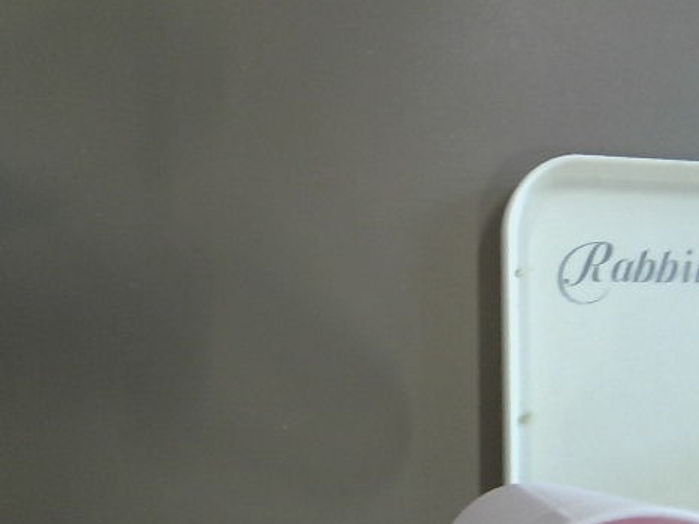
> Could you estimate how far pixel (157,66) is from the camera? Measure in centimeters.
28.4
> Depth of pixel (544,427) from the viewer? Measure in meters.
0.288
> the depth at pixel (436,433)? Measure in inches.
11.1
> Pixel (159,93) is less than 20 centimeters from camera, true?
no
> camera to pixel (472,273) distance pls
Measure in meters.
0.293
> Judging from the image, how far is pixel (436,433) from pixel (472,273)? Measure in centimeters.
6.9
